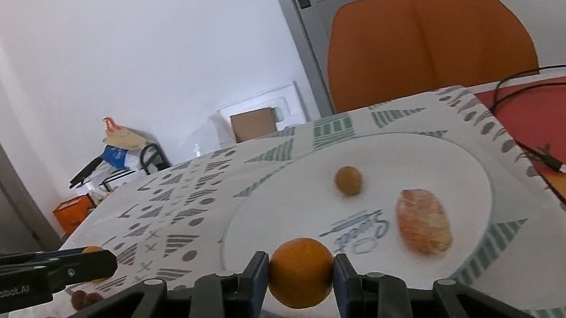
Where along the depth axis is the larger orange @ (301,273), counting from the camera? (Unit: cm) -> ~12.9 cm
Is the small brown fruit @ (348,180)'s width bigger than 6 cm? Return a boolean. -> false
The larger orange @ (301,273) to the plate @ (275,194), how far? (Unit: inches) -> ~7.3 in
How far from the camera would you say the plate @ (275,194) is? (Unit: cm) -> ~31.0 cm
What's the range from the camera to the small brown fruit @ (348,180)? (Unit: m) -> ~0.299 m
